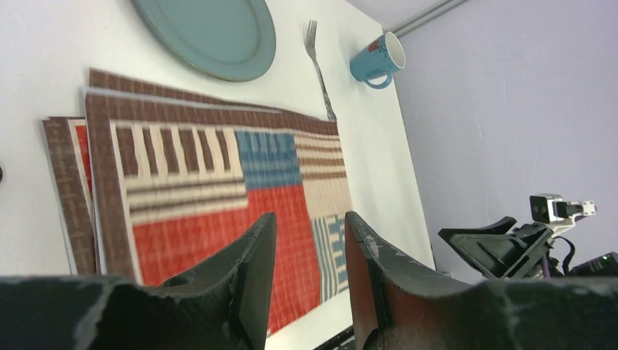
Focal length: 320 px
The plate seen at (215, 32): how far in front of the fingers, along the direction the hand points, in mm?
=> around 359 mm
lateral delta fingertips to the plate seen at (215, 32)
[mm]
=> left 135 mm
